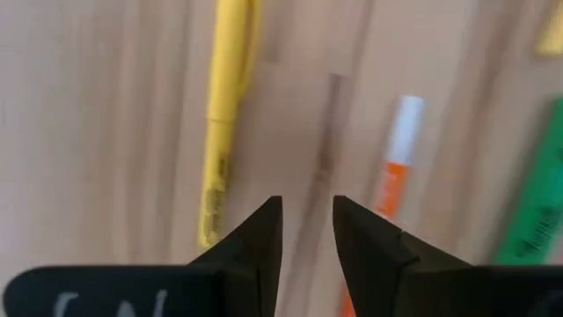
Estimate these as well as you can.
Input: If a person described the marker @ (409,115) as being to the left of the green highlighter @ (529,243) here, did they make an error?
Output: No
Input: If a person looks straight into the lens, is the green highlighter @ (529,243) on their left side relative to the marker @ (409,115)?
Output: Yes
